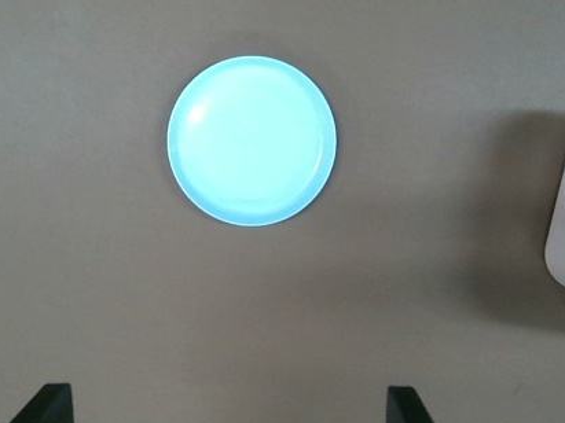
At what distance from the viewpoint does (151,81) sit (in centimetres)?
58.7

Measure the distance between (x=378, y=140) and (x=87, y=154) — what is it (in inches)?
13.04

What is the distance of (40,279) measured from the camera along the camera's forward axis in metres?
0.61

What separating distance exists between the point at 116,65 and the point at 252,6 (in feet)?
0.54

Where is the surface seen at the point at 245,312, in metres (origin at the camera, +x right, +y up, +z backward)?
(-0.045, -0.120, -0.631)

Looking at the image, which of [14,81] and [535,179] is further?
[535,179]

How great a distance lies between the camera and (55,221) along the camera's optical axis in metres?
0.60

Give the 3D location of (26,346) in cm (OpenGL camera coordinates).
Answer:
(-30.4, -16.1, -61.7)

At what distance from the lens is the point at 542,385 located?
0.67 m

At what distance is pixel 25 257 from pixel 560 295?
0.64 m

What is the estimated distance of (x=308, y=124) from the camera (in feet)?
1.96

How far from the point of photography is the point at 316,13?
0.59 meters

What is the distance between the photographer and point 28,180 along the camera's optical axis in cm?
59.2

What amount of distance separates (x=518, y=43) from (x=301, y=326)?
410 mm

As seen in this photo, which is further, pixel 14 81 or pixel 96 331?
pixel 96 331

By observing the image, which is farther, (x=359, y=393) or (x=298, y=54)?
(x=359, y=393)

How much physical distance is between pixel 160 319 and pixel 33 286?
0.15 meters

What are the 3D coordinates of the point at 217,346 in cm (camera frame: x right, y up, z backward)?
(-7.8, -16.2, -63.4)

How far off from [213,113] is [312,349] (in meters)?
0.30

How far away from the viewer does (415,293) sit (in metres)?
0.64

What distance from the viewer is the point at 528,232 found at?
64.2 centimetres
